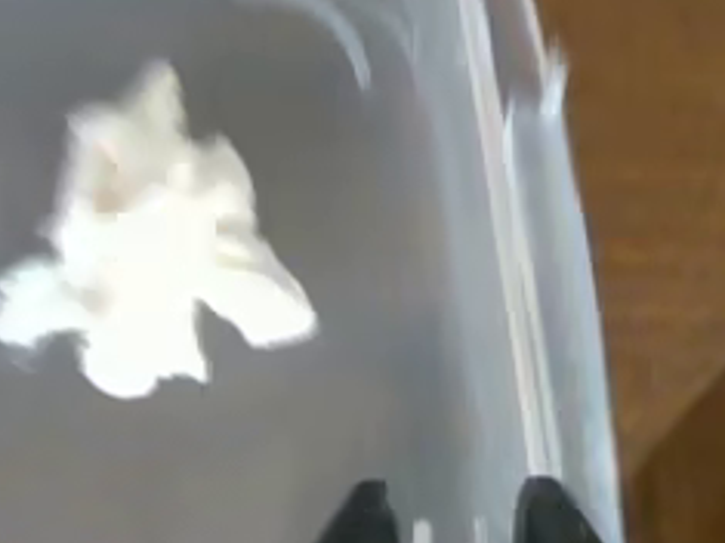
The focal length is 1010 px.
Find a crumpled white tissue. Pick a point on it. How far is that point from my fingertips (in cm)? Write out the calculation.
Where the fingertips would meet: pixel (456, 533), depth: about 9.5 cm
Crumpled white tissue: pixel (149, 239), depth: about 21.4 cm
Ahead = object depth - fingertip depth = 21.4 - 9.5 = 11.9 cm
Right of the fingertips: about -6.7 cm
Down from the fingertips: about -2.1 cm
Straight-line distance = sqrt(ahead^2 + right^2 + down^2) = sqrt(11.9^2 + (-6.7)^2 + (-2.1)^2) = 13.8 cm
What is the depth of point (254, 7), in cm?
22.9
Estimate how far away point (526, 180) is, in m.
0.223
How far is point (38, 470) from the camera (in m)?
0.211
